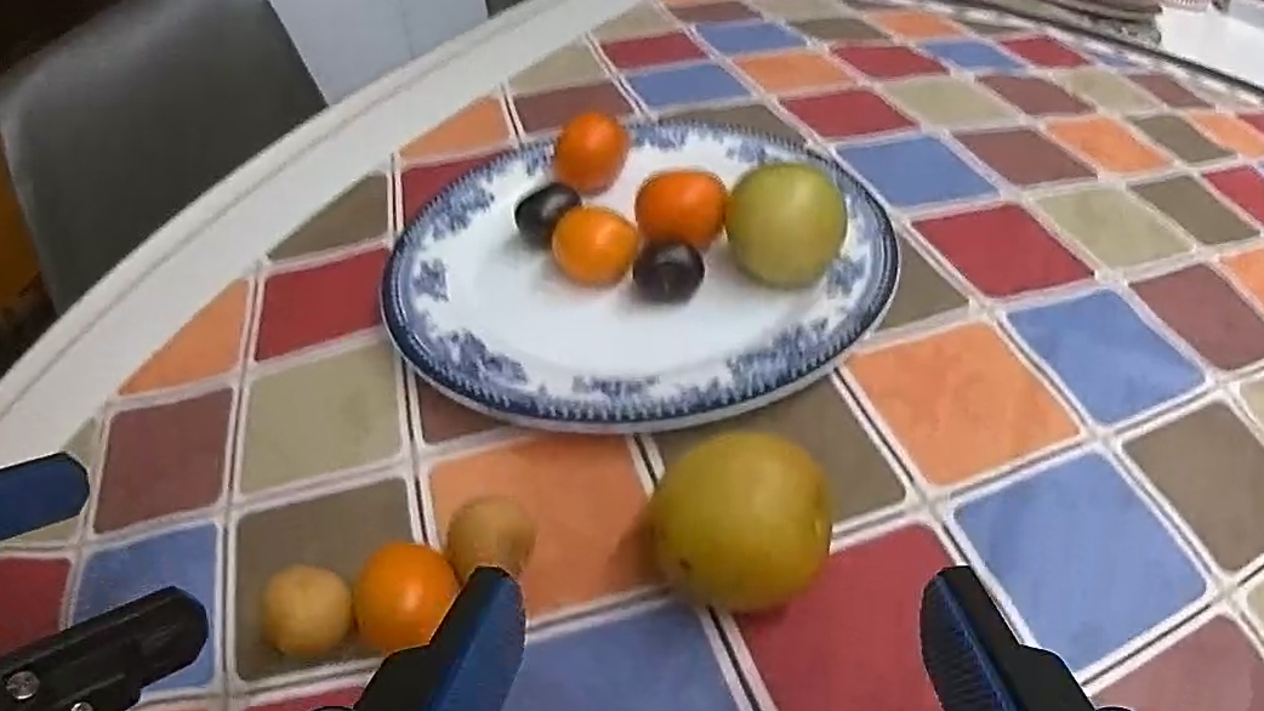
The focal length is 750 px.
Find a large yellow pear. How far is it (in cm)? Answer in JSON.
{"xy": [741, 519], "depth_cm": 18.0}
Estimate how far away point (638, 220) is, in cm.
30.8
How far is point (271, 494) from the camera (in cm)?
23.2
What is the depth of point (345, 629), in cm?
18.7
